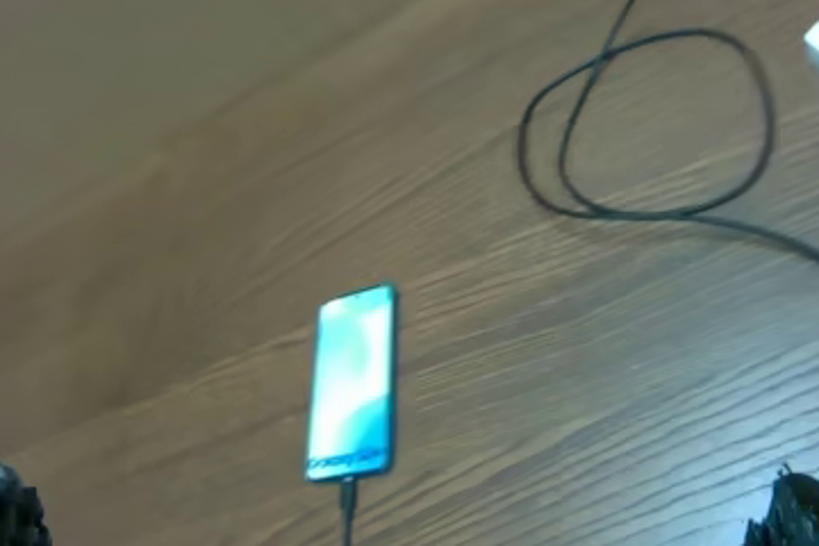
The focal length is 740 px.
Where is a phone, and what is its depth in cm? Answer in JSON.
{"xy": [353, 381], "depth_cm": 59.5}
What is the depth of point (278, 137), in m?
0.834
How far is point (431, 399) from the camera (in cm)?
56.0
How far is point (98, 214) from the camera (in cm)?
95.5
